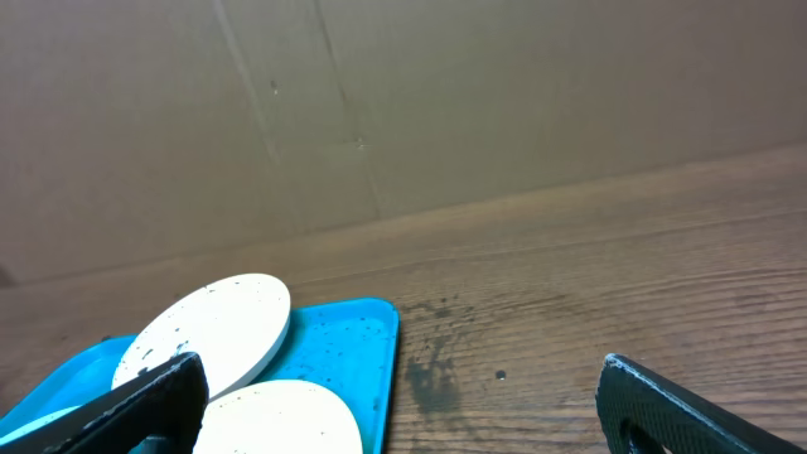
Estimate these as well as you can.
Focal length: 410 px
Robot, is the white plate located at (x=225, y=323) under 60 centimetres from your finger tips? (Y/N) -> Y.
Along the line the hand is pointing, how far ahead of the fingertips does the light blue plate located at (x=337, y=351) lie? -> Roughly 22.9 centimetres.
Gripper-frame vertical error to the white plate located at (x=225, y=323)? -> 22.2 centimetres down.
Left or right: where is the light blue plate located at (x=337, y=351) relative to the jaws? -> Left.
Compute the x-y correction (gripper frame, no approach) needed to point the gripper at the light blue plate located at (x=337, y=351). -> 6.1 centimetres to the left, then 19.7 centimetres down.
